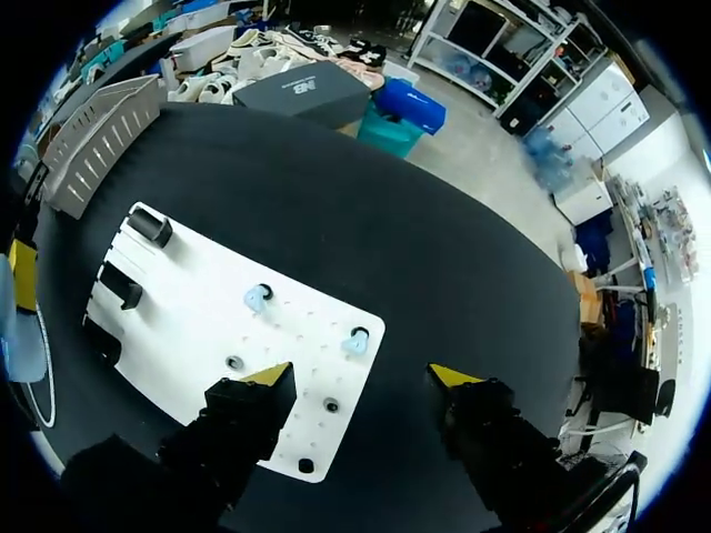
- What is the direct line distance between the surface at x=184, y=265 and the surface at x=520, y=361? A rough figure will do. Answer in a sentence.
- As the crow flies, the surface at x=184, y=265 to the surface at x=520, y=361 is 37 cm.
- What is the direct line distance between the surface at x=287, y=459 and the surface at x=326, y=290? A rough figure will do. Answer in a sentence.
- As the crow flies, the surface at x=287, y=459 to the surface at x=326, y=290 is 15 cm.
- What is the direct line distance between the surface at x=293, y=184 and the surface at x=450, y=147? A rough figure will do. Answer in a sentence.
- As the crow flies, the surface at x=293, y=184 to the surface at x=450, y=147 is 171 cm.
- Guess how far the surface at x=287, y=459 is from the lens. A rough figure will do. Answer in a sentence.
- The surface at x=287, y=459 sits 14 cm from the camera.
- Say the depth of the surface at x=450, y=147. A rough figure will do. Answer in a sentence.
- In camera coordinates, the surface at x=450, y=147 has a depth of 147 cm.
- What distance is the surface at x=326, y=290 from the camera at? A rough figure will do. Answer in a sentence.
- The estimated depth of the surface at x=326, y=290 from the camera is 19 cm.
